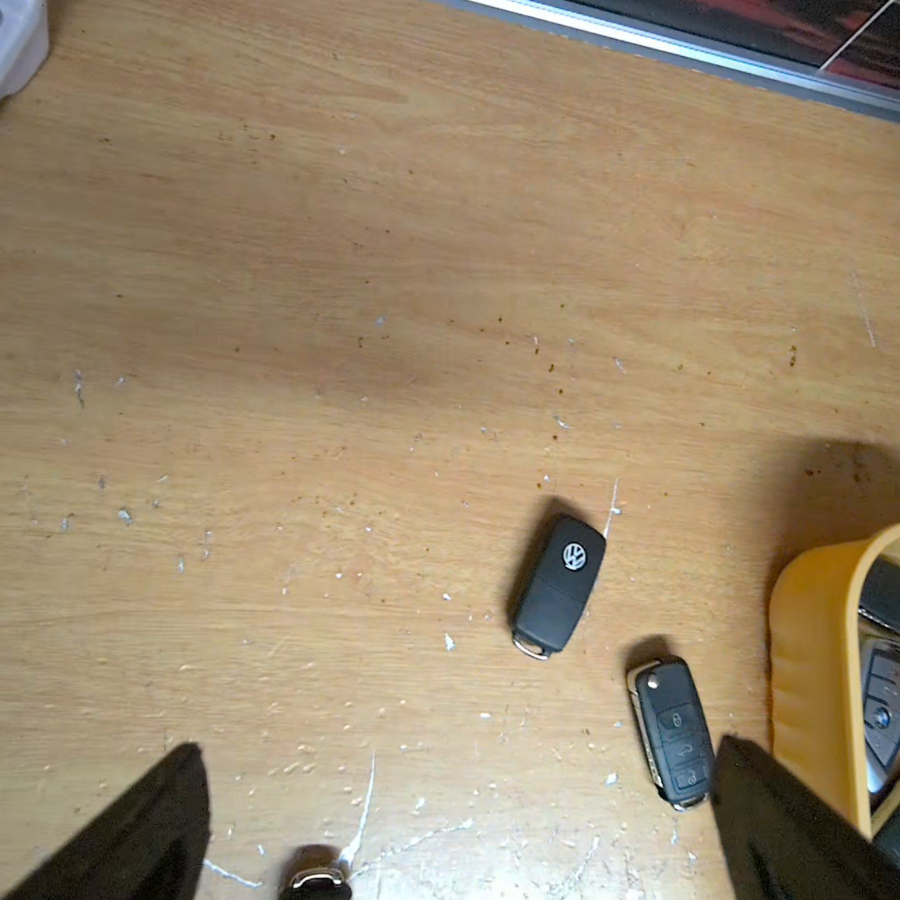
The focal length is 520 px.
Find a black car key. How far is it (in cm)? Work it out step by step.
Position in the image: (661, 683)
Edge pixels: (642, 742), (706, 725)
Size in the image = √((706 − 642)² + (742 − 725)²) = 66 px
Actual size ≈ 3.4 cm
Depth = focal length × actual size ÷ size in the image = 520 × 3.4 ÷ 66 = 26.8 cm
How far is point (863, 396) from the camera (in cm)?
34.5
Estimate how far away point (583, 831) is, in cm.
26.5
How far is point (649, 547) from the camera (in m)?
0.297
